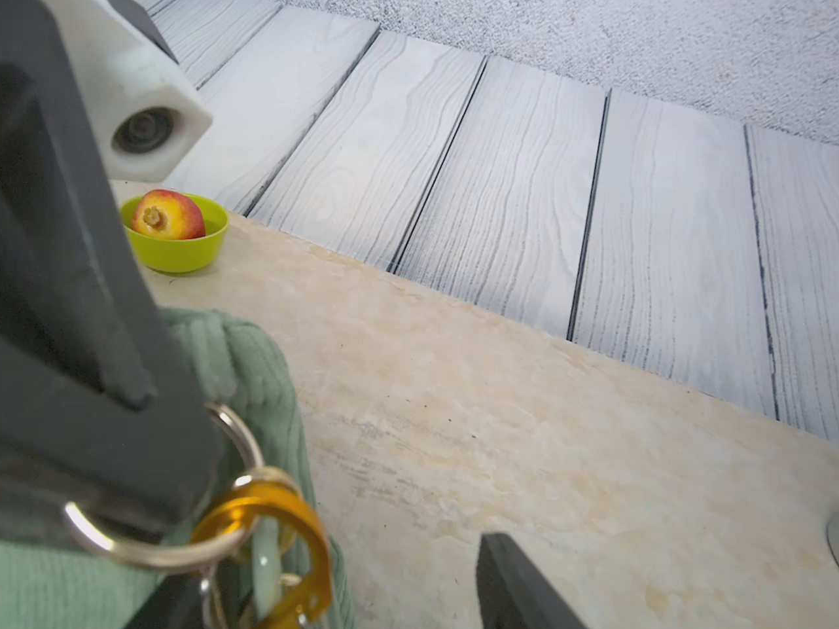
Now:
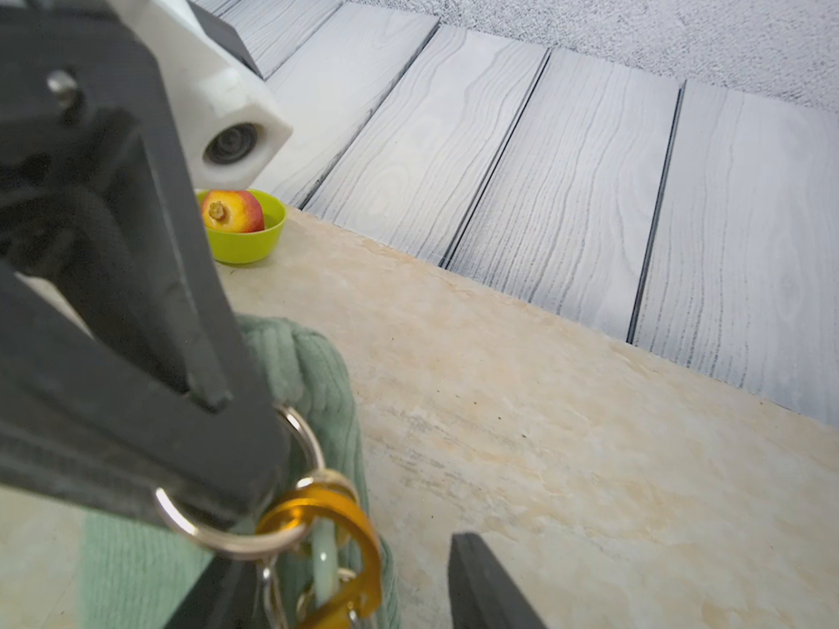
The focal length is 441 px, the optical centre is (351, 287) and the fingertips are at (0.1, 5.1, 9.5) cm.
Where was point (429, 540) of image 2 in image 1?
[382, 550]
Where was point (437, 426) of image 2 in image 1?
[388, 432]
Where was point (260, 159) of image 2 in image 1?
[177, 149]
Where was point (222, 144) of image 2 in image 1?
[133, 130]
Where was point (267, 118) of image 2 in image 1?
[184, 103]
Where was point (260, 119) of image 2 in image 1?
[176, 104]
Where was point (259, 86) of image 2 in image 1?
[174, 69]
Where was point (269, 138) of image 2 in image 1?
[187, 126]
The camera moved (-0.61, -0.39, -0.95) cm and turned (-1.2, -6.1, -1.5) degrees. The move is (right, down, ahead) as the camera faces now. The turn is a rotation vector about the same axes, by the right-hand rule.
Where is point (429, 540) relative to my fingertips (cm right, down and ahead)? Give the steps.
Same point in image 1: (382, 550)
Lens distortion: small
Without the rotation = (382, 550) rotated by (1.2, 6.1, 1.5) degrees = (422, 542)
Parallax in x = 422 − 429 = -7 px, too small to triangulate
Depth ≈ 27.8 cm
Right of the camera ≈ 4.9 cm
Down from the camera ≈ 14.8 cm
Offset = (right, down, depth) − fingertips = (4.9, 14.8, 27.8) − (0.1, 5.1, 9.5) = (4.8, 9.7, 18.3) cm
Is that point where the fingertips would close? no
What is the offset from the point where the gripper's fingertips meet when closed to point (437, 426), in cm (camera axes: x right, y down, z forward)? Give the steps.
Same point in image 1: (388, 432)
Lens distortion: small
Without the rotation = (388, 432) rotated by (1.2, 6.1, 1.5) degrees = (432, 425)
Parallax in x = 432 − 437 = -5 px, too small to triangulate
Depth ≈ 34.9 cm
Right of the camera ≈ 6.8 cm
Down from the camera ≈ 10.2 cm
Offset = (right, down, depth) − fingertips = (6.8, 10.2, 34.9) − (0.1, 5.1, 9.5) = (6.7, 5.1, 25.4) cm
Is that point where the fingertips would close? no
